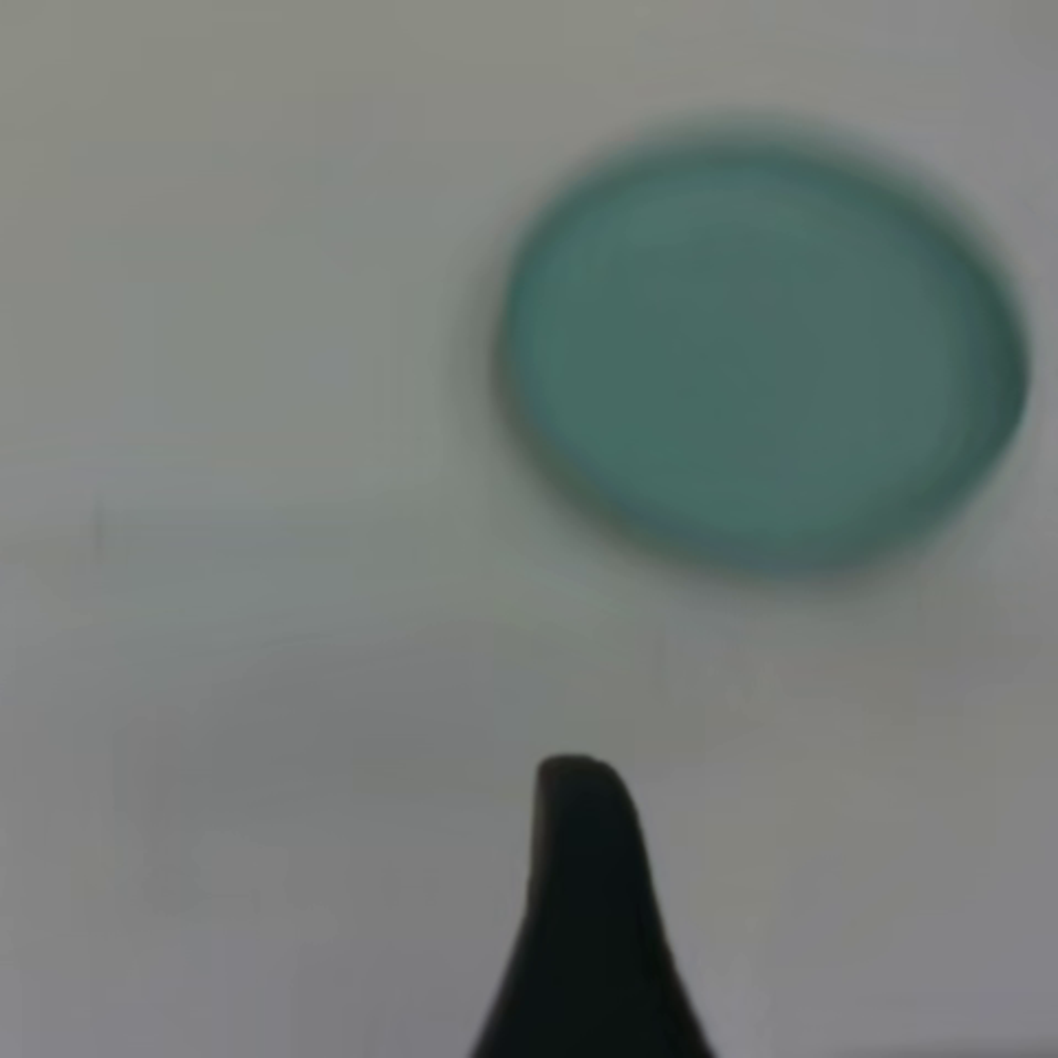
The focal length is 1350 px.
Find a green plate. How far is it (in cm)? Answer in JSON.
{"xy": [763, 342], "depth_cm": 53.4}
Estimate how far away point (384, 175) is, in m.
0.578
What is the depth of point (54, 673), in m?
0.471
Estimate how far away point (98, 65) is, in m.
0.609
